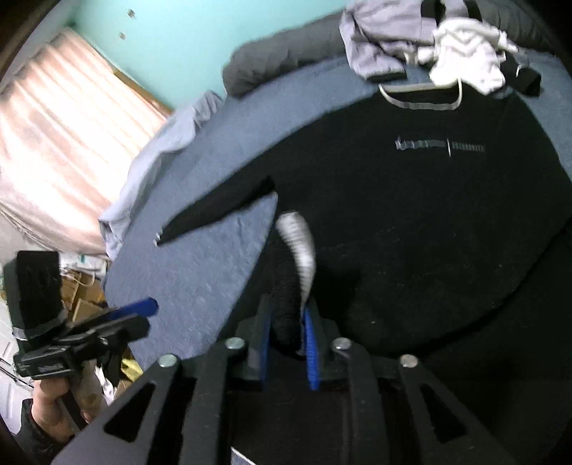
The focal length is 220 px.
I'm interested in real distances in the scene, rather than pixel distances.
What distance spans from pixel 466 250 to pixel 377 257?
0.283ft

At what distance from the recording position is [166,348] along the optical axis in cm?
29.8

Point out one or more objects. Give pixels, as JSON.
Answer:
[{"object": "curtain", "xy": [54, 143]}]

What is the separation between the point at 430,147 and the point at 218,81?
4.414ft

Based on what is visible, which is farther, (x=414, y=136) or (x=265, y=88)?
(x=265, y=88)

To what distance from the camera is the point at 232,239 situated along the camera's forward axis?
33.3 centimetres

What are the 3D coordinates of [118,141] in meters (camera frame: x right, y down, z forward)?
(-1.143, -0.704, 1.050)

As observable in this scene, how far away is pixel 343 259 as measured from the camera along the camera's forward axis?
20.8 centimetres

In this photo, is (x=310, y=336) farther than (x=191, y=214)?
No

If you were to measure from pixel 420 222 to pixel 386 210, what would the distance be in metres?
0.038

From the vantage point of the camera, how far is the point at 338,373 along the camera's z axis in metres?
0.067

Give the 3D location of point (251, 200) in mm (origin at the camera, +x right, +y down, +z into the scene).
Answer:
(-54, -70, 343)

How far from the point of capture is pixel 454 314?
127mm

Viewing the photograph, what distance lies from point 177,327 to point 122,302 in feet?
1.031

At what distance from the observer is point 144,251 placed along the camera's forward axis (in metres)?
0.526

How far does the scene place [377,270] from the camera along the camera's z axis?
18.4cm

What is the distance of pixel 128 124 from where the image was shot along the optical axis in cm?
107.0

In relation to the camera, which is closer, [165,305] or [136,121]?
[165,305]
